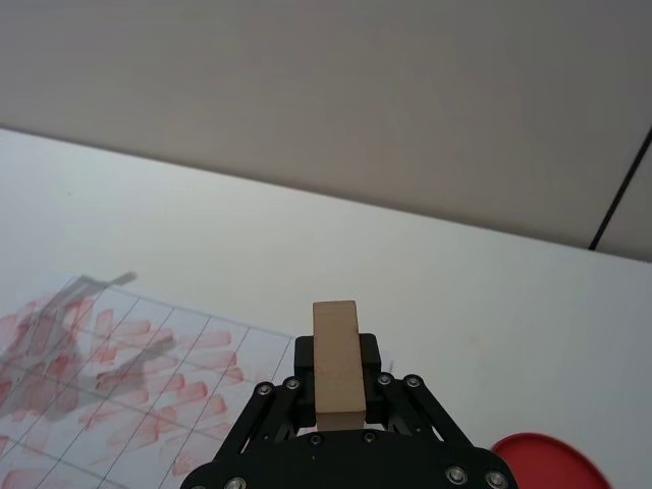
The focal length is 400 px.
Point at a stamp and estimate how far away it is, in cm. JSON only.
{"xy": [337, 358], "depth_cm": 14.6}
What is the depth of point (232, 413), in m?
0.256
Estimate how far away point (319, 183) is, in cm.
43.1
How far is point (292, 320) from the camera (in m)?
0.300
